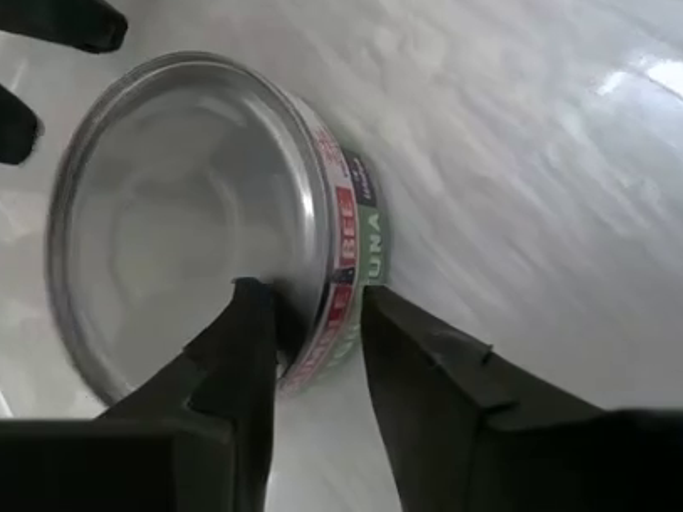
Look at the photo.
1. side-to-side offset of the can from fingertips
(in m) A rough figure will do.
Around 0.02 m to the left.
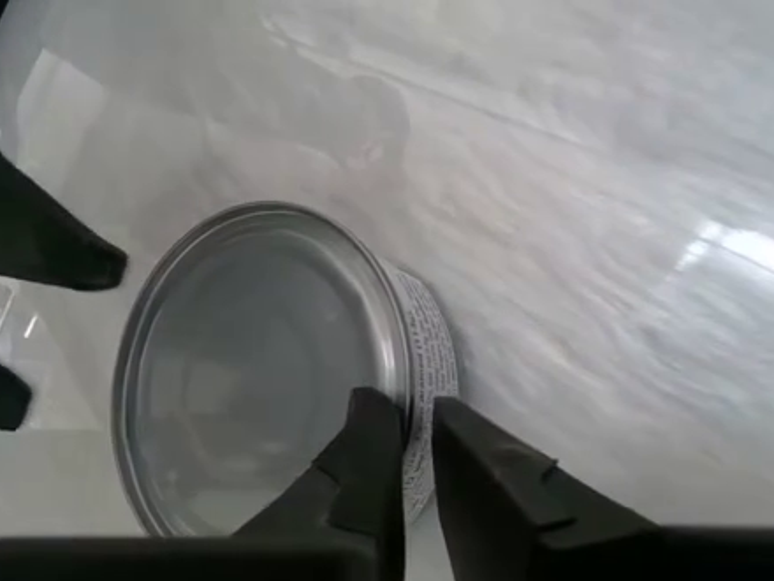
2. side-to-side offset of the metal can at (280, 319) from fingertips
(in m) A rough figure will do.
Around 0.03 m to the left.
